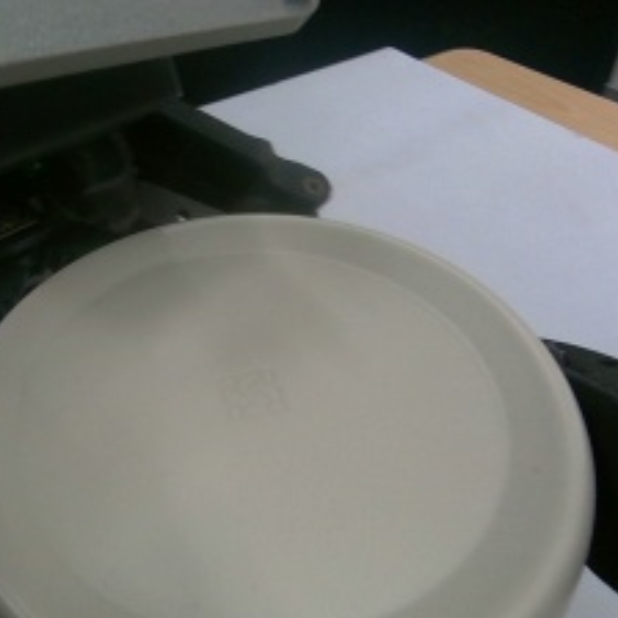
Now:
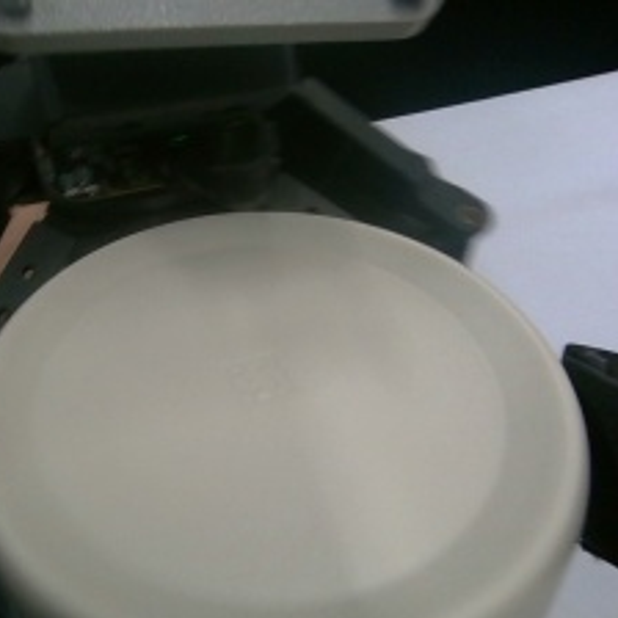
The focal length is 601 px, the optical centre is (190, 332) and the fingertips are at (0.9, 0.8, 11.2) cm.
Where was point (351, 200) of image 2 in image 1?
[207, 194]
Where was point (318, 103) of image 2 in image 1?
[169, 107]
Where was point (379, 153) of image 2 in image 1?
[226, 144]
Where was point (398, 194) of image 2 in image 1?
[247, 179]
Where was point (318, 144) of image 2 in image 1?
[163, 146]
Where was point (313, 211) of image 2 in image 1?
[187, 214]
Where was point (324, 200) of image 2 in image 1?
[188, 200]
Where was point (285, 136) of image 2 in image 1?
[134, 144]
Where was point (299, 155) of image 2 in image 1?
[145, 160]
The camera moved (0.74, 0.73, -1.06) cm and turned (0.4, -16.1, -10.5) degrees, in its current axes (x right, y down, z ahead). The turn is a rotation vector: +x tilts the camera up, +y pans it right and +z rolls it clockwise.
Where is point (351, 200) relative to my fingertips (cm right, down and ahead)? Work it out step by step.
Match in image 1: (207, 194)
Lens distortion: small
With the camera's turn undone = (207, 194) rotated by (-0.4, 16.1, 10.5) degrees = (407, 213)
Disparity in x = 407 - 351 = 56 px
Pixels from centre = 407 - 190 = 217 px
Depth = (focal length × move right - pixels from centre × move ahead) / disparity = (601 × 0.74 - 217 × (-1.06)) / 56 = (444.74 - (-230.02)) / 56 = 674.76 / 56 = 12.0 cm
Right of the camera = (x - centre x) × depth / focal length = (351 - 190) × 12.0 / 601 = 3.2 cm
Down from the camera = (y - centre y) × depth / focal length = (200 - 332) × 12.0 / 601 = -2.6 cm
From the fingertips = (right, down, depth) - fingertips = (3.2, -2.6, 12.0) - (0.9, 0.8, 11.2) = (2.3, -3.4, 0.8) cm
If I closed now, would that point be between the fingertips? no
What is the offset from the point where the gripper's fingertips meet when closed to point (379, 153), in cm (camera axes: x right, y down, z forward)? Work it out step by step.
Match in image 1: (226, 144)
Lens distortion: small
With the camera's turn undone = (226, 144) rotated by (-0.4, 16.1, 10.5) degrees = (439, 163)
Disparity in x = 439 - 379 = 60 px
Pixels from centre = 439 - 190 = 249 px
Depth = (focal length × move right - pixels from centre × move ahead) / disparity = (601 × 0.74 - 249 × (-1.06)) / 60 = (444.74 - (-263.94)) / 60 = 708.68 / 60 = 11.8 cm
Right of the camera = (x - centre x) × depth / focal length = (379 - 190) × 11.8 / 601 = 3.7 cm
Down from the camera = (y - centre y) × depth / focal length = (153 - 332) × 11.8 / 601 = -3.5 cm
From the fingertips = (right, down, depth) - fingertips = (3.7, -3.5, 11.8) - (0.9, 0.8, 11.2) = (2.8, -4.3, 0.6) cm
If I closed now, would that point be between the fingertips? no
